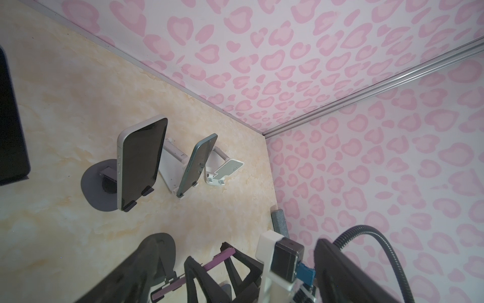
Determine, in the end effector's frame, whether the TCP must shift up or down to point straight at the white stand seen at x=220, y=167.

In gripper coordinates, pointing straight at the white stand seen at x=220, y=167 requires the gripper to move down.

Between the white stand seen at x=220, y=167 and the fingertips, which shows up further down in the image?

In the image, the fingertips appear further down.

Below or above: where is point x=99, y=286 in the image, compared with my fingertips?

Point x=99, y=286 appears below the fingertips in the image.

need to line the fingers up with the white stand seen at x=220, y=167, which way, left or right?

It's left for the white stand seen at x=220, y=167.

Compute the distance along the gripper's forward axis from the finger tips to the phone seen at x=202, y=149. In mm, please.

Estimated 229 millimetres.

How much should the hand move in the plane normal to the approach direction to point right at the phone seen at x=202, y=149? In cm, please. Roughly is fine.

The alignment correction needed for the phone seen at x=202, y=149 in the end effector's frame is 7 centimetres to the left and 6 centimetres down.

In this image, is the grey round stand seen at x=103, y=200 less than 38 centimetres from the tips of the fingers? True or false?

true

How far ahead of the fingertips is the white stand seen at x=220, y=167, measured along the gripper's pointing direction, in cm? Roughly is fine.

33 centimetres from the fingertips.

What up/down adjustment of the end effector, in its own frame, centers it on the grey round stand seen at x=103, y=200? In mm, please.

The up/down move of the end effector in its own frame that lines it up with the grey round stand seen at x=103, y=200 is 111 millimetres down.

